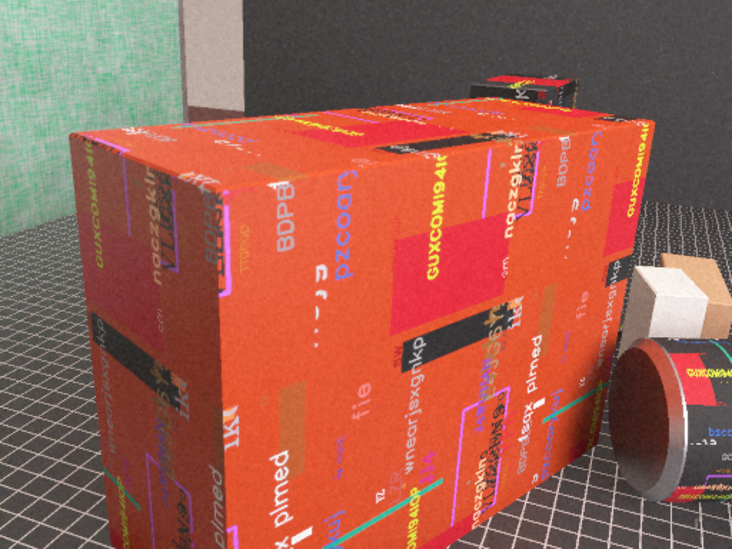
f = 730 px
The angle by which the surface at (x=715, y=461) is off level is 86°.
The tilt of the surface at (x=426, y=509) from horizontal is 90°.
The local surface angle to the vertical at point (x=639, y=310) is 0°.
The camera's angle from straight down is 69°.
